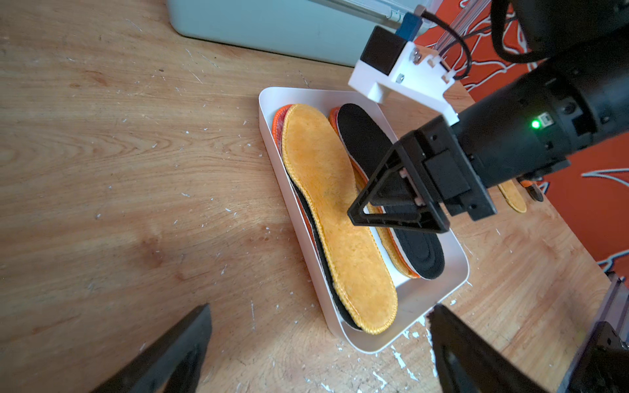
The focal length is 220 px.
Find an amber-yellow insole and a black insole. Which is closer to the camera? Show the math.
Amber-yellow insole: at (317, 164), depth ≈ 23.8 cm
Black insole: at (368, 143), depth ≈ 29.7 cm
Compare the depths: 23.8 < 29.7
Closer: amber-yellow insole
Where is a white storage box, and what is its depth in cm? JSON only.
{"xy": [420, 293], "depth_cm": 24.3}
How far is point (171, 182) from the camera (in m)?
0.203
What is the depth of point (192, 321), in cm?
8.2
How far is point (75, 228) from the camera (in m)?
0.162
